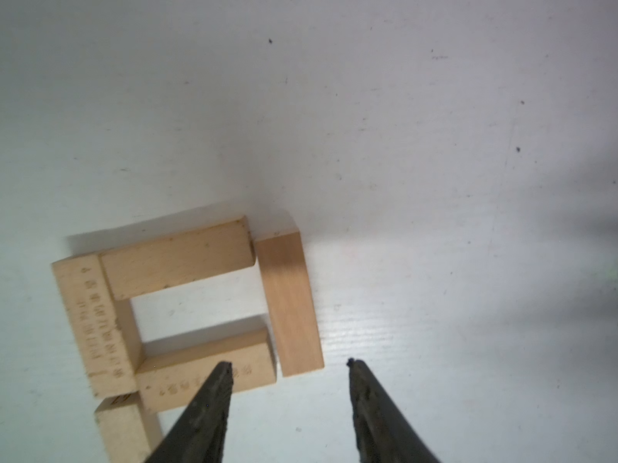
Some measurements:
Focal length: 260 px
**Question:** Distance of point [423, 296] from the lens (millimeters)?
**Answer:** ~159 millimeters.

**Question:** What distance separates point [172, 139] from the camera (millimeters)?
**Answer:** ~131 millimeters.

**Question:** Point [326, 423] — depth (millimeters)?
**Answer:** ~168 millimeters.

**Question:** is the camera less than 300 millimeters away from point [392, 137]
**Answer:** Yes.

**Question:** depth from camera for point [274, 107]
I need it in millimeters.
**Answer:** ~134 millimeters.

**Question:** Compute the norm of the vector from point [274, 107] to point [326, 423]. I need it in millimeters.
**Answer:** ~182 millimeters.

